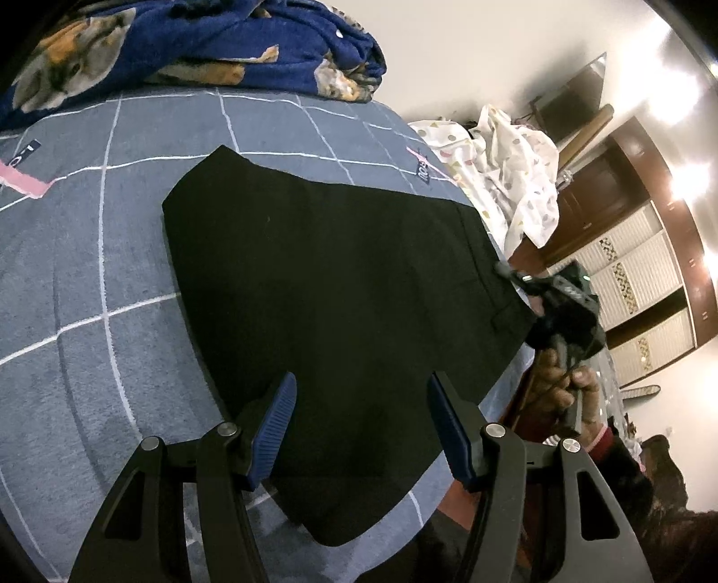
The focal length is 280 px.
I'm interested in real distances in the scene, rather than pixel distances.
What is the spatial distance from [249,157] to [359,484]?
0.27 meters

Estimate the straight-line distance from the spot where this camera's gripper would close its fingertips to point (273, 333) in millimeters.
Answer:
50

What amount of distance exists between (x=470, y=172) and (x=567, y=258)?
11.848ft

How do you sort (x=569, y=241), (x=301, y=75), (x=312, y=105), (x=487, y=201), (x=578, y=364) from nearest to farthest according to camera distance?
(x=578, y=364) < (x=301, y=75) < (x=312, y=105) < (x=487, y=201) < (x=569, y=241)

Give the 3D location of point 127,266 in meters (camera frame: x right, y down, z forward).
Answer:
(-0.138, -0.022, 0.120)

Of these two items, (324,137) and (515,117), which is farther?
(515,117)

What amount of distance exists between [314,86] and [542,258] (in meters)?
4.26

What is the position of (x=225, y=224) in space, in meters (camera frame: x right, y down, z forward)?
(-0.080, -0.047, 0.146)

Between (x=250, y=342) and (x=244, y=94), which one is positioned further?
(x=244, y=94)

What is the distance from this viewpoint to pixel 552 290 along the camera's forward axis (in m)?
0.24

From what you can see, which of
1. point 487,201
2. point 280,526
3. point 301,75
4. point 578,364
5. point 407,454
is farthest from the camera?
point 487,201

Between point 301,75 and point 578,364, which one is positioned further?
point 301,75

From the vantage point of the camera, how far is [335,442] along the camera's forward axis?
0.14 meters

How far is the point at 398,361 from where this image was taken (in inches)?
7.19

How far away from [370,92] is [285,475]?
62.2 centimetres

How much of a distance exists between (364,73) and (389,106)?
0.952ft

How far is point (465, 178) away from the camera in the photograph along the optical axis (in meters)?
0.73

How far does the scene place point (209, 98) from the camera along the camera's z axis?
21.4cm

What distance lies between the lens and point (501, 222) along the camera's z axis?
782 mm

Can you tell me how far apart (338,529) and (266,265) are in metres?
0.15

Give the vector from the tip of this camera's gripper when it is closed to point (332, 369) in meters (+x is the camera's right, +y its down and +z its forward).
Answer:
(-0.015, 0.003, 0.023)

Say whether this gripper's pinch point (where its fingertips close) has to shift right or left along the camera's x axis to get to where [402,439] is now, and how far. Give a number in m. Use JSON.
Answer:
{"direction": "right", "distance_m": 0.027}

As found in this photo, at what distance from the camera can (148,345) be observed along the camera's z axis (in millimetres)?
114

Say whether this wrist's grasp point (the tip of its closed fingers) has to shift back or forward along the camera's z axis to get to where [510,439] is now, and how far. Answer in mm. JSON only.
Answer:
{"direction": "back", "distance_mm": 64}

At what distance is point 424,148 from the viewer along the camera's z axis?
0.52m

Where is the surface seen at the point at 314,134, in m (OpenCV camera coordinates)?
(-0.055, -0.208, 0.291)

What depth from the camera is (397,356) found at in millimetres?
184
